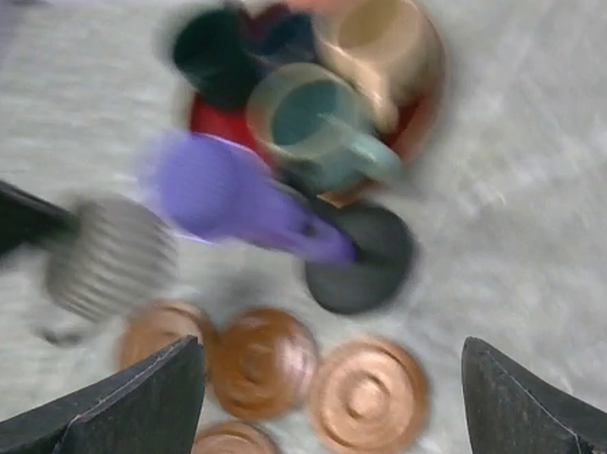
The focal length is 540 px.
Along the direction of approach, how far does the cup at (308, 118) lie ahead of the tips, in centimetres?
About 39.4 cm along the axis.

Find the left/right offset of the red plate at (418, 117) relative to the tips of the gripper. Use centimetres.
Roughly 6.9 cm right.

Before grasping the cup at (308, 118), does the gripper need to go left? Answer yes or no.
Yes.

how much further forward from the jaw tips to the red plate
Use centimetres.
Approximately 38.8 cm.

